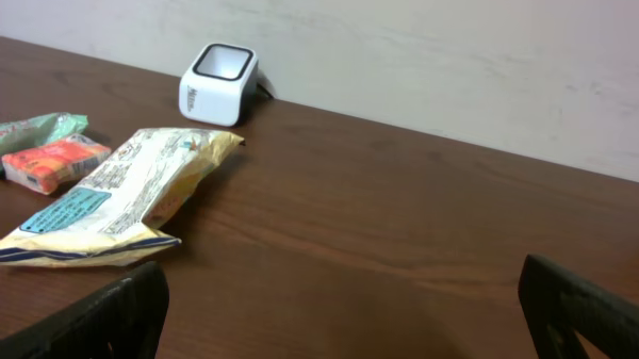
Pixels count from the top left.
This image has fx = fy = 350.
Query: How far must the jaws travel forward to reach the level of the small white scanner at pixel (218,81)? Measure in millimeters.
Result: Approximately 414 mm
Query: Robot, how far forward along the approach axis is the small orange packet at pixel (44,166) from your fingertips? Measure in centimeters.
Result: Approximately 21.1 cm
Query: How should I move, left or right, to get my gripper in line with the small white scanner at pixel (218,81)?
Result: Left
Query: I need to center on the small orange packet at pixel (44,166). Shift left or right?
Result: Left
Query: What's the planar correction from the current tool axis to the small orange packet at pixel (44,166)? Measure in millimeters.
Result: Left: 270 mm and down: 60 mm
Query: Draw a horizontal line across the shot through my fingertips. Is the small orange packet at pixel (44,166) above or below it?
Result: Above
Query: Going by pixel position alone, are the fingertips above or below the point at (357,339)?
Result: Above
